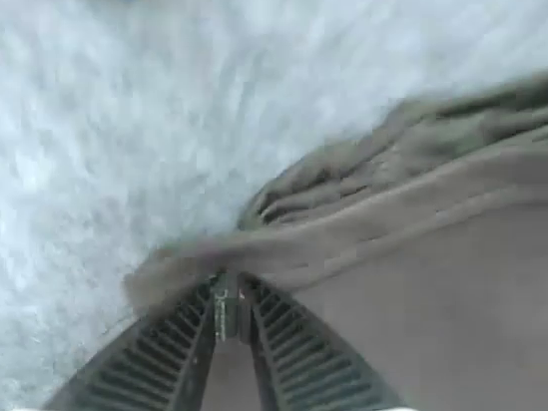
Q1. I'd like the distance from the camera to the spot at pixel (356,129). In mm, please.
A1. 135 mm

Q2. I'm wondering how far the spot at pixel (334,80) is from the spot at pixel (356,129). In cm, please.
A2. 1.6 cm

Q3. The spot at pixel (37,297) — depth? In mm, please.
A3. 154 mm

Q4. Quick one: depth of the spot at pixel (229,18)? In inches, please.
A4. 4.9 in

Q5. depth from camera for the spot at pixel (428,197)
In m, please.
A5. 0.134 m

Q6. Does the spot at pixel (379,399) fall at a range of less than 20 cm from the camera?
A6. Yes

